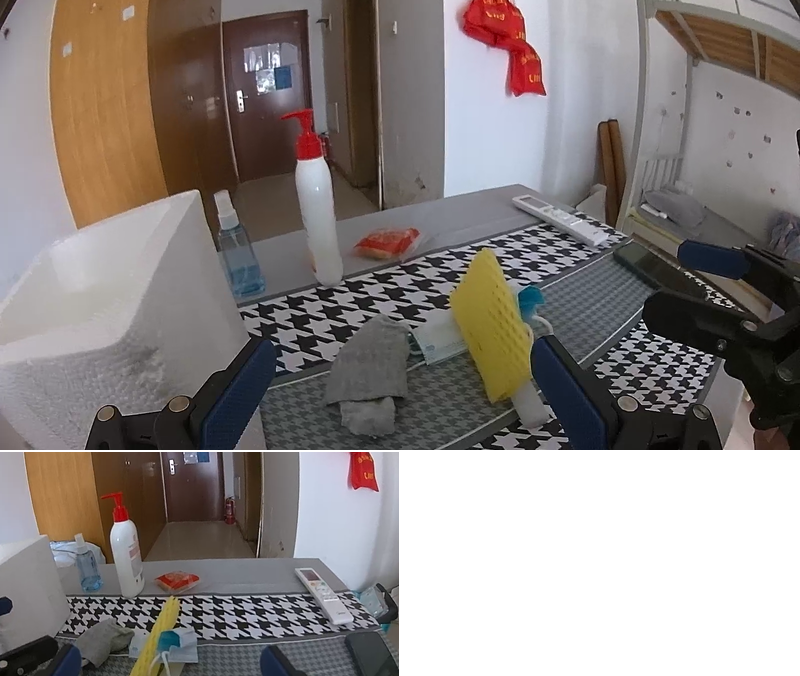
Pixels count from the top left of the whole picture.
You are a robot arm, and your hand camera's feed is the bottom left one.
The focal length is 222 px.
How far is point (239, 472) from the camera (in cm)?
280.9
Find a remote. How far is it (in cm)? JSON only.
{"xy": [323, 594], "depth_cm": 34.0}
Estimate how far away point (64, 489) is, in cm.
134.4
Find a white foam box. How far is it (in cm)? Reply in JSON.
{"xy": [7, 587], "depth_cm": 23.9}
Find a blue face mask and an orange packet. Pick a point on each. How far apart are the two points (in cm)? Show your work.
Blue face mask: at (179, 645), depth ≈ 21.5 cm
Orange packet: at (177, 580), depth ≈ 43.1 cm
Gap in the image plane ≈ 6.8 cm
Depth gap = 43.1 - 21.5 = 21.6 cm
Distance = sqrt(gap in the image plane^2 + depth gap^2) = sqrt(6.8^2 + 21.6^2) = 22.6 cm
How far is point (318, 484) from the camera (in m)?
1.005
